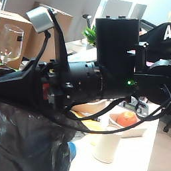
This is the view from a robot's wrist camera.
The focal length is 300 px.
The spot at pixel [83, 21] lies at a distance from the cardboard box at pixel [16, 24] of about 107.7 centimeters.
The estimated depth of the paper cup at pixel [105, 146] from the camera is 88.5 centimeters.
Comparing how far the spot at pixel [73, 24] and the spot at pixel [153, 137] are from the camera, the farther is the spot at pixel [73, 24].
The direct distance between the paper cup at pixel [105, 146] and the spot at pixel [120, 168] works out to 8.5 centimeters.
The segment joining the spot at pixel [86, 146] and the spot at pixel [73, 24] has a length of 115.0 centimeters.
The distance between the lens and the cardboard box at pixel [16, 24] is 107.1 centimeters.
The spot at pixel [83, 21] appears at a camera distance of 210.2 centimeters.
